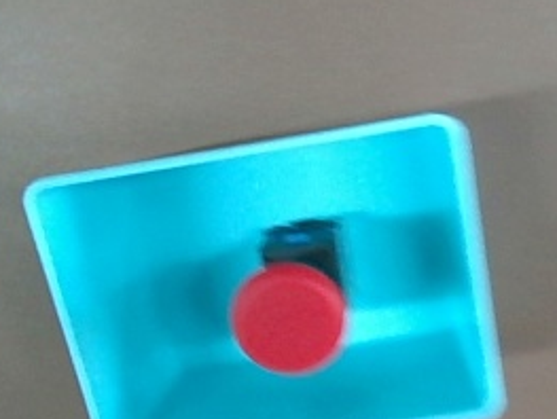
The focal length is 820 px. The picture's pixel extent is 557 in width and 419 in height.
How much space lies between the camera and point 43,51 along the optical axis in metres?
0.340

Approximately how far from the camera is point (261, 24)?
32.5 cm

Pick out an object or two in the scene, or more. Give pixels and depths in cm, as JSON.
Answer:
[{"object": "cyan box", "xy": [155, 231], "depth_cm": 34.7}, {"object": "red button", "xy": [289, 322], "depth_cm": 26.9}]

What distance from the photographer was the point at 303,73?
12.85 inches

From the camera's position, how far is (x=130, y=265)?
336 mm

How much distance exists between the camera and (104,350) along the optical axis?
30.7cm

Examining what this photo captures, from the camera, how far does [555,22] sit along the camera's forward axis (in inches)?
12.10

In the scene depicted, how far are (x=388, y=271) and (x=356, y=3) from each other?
107 millimetres

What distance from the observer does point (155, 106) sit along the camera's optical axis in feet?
1.108

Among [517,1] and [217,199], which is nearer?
[517,1]

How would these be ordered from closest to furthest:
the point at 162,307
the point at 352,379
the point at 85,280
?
the point at 85,280, the point at 352,379, the point at 162,307

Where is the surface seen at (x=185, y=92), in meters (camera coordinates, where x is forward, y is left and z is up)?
(0.335, 0.035, 0.045)

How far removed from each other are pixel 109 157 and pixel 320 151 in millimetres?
85

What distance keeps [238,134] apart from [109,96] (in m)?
0.052

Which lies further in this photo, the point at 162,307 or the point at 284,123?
the point at 162,307

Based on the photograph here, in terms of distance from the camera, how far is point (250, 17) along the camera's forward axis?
1.066 feet

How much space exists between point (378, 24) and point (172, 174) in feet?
0.331

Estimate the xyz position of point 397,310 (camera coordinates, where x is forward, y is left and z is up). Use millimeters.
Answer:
(340, -50, -42)
